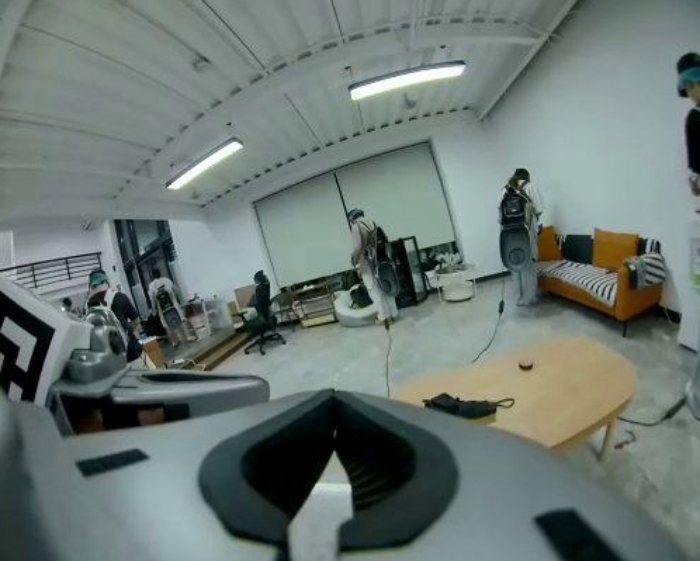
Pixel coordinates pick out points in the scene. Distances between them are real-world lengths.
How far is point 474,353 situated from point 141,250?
800.9 centimetres

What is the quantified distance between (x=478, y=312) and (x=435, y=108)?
3.158 meters

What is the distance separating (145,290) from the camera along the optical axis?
15.836 ft

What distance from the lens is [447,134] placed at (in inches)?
119.46

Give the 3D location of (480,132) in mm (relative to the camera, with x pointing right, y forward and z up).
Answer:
(2216, 2917, 2505)

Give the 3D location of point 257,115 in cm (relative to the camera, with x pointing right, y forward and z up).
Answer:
(-101.1, 194.5, 188.0)

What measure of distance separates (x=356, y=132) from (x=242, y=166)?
6.288ft

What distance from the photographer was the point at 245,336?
3500 mm

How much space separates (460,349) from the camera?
5.610 feet

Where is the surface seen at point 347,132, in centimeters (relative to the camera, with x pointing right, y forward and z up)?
(-1.0, 304.2, 237.4)

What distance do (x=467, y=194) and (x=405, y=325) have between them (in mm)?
2386

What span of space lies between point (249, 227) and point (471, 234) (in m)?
3.951

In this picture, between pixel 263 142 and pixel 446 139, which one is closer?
pixel 263 142

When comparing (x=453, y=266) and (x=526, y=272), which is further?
(x=453, y=266)

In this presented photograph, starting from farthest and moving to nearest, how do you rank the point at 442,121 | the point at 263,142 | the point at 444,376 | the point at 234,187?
the point at 234,187, the point at 442,121, the point at 263,142, the point at 444,376

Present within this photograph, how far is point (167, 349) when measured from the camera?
3.230 meters

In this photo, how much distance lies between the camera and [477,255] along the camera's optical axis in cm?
324.3

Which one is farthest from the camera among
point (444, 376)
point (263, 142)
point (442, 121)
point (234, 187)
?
point (234, 187)

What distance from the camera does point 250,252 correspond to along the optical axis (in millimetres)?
3837

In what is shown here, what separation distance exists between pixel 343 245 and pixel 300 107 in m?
2.242

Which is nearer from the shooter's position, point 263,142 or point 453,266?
point 263,142

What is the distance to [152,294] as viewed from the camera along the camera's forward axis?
3.309 m

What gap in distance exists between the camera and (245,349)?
296.2 centimetres
